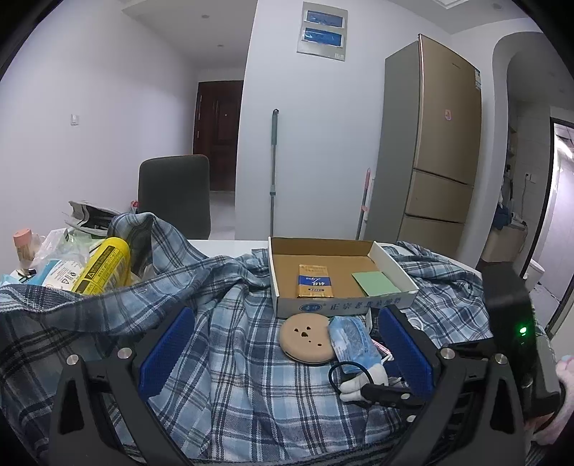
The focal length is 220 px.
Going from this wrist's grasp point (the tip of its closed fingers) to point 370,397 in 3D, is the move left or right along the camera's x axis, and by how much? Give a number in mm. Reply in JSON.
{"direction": "right", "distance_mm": 75}

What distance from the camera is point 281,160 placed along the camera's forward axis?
135.4cm

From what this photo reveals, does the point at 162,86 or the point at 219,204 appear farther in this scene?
the point at 219,204

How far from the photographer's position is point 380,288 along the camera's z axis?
363 millimetres

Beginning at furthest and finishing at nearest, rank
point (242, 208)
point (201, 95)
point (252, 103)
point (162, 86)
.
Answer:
1. point (201, 95)
2. point (162, 86)
3. point (242, 208)
4. point (252, 103)

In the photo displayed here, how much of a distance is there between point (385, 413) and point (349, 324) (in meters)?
0.12

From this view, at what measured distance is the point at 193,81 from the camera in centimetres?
281.8

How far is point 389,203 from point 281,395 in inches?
49.71

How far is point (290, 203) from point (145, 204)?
92.4cm

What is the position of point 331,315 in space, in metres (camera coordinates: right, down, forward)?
(0.065, 0.108, 0.305)

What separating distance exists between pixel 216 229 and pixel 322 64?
206.5cm

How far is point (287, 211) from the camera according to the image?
149.9 cm

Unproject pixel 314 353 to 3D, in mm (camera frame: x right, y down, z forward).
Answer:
(32, 127, 227)

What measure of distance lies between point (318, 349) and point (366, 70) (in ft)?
5.37

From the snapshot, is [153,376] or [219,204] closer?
[153,376]

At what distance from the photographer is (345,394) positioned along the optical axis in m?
0.18

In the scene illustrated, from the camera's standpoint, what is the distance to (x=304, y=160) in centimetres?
136.1

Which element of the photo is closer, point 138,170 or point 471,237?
point 471,237

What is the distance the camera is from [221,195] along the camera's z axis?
3899mm

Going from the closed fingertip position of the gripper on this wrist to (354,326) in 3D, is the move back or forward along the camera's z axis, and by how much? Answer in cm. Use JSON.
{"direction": "forward", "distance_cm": 9.8}

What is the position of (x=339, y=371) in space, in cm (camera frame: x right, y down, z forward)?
(6.1, 15.0, 21.9)

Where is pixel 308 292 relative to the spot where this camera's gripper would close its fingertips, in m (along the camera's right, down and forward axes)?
(0.033, 0.042, 0.197)

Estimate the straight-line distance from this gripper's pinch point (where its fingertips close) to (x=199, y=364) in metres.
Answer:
0.14

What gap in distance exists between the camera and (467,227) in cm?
118.7

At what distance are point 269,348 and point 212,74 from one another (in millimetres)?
4335

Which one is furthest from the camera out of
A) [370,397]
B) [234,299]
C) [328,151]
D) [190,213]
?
[328,151]

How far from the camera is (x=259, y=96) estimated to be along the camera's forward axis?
1.17 meters
